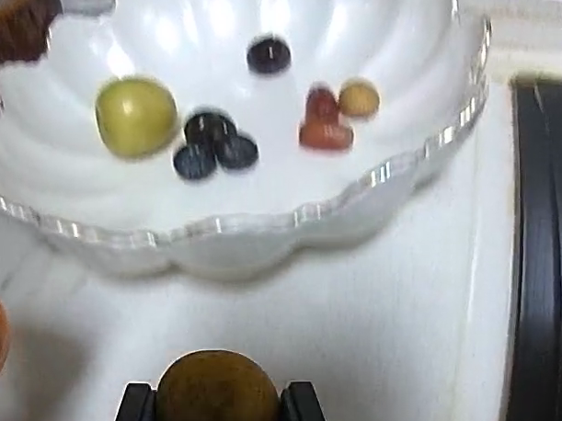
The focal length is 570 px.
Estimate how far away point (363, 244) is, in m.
0.26
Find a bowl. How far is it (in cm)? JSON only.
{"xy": [371, 22], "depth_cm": 34.3}
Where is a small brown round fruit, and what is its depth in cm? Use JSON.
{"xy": [217, 403], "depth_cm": 10.8}
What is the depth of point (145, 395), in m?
0.11
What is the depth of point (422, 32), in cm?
30.6
